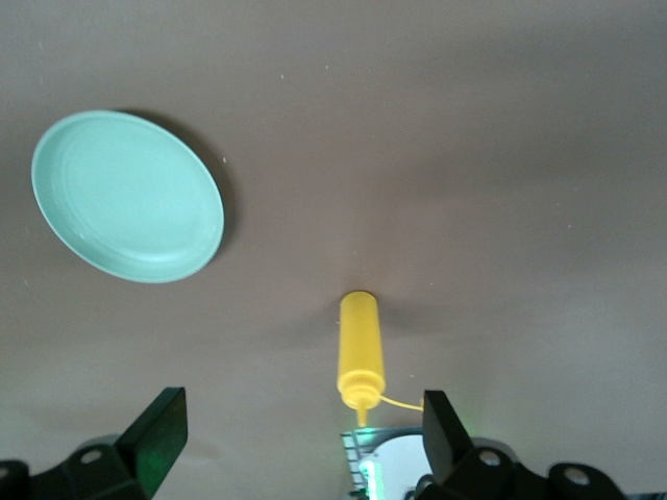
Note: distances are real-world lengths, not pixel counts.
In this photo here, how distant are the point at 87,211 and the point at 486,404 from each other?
621 millimetres

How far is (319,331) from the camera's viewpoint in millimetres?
557

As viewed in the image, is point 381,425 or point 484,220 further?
point 381,425

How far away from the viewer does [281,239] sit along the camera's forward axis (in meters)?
0.478

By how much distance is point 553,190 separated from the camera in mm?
436

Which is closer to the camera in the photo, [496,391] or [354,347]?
[354,347]

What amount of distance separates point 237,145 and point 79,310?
13.27 inches

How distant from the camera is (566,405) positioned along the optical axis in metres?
0.632

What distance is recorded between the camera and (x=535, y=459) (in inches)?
28.06

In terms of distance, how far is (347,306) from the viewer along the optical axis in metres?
0.499

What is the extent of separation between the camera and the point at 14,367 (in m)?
0.607

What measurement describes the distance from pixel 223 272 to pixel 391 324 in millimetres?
232

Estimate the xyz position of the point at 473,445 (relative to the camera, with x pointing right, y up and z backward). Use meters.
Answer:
(0.039, -0.055, -0.114)

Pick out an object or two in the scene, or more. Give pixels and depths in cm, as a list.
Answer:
- mint green plate (126,197): 44.6 cm
- yellow squeeze bottle (362,349): 42.9 cm

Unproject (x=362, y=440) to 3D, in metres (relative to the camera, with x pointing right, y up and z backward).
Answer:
(0.045, -0.322, -0.686)

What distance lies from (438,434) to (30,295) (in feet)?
1.959

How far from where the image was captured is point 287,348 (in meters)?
0.575

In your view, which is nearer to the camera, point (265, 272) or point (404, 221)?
point (404, 221)
